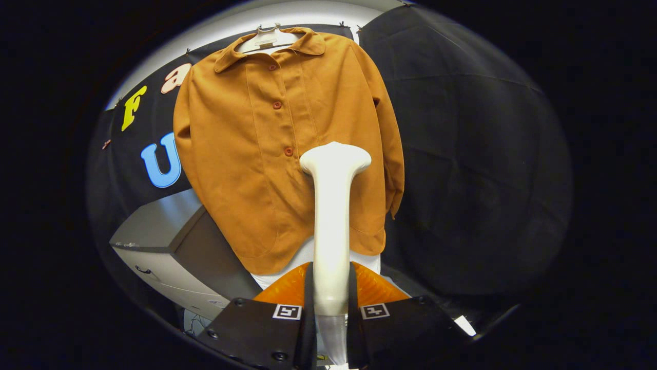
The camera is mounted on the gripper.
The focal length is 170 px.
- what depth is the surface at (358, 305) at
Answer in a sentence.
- The surface at (358, 305) has a depth from the camera of 72 millimetres.
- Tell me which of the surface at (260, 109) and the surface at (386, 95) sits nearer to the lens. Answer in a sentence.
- Between the surface at (260, 109) and the surface at (386, 95), the one more in the foreground is the surface at (260, 109).
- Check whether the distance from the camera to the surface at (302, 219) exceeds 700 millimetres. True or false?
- False
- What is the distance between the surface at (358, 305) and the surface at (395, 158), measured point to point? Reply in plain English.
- Straight-line distance, the surface at (358, 305) to the surface at (395, 158): 346 millimetres.
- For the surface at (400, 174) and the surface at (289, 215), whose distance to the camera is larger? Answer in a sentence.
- For the surface at (400, 174) versus the surface at (289, 215), the deeper object is the surface at (400, 174).
